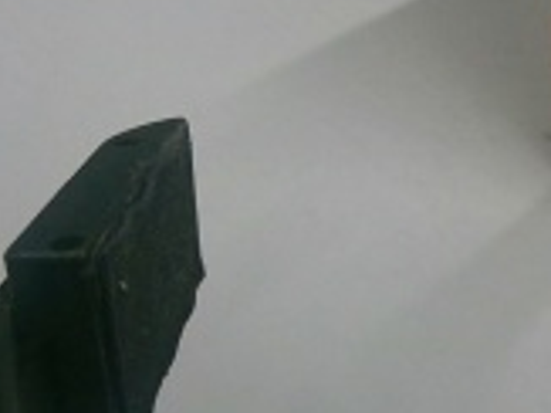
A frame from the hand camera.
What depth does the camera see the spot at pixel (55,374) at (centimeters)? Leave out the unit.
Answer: 7.9
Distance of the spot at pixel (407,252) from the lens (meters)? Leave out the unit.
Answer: 0.195
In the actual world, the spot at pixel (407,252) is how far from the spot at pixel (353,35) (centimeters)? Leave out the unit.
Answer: 10.0
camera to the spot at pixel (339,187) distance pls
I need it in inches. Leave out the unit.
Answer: 8.3
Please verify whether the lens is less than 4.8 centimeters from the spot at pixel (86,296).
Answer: No.
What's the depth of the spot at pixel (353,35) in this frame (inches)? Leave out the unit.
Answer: 10.3
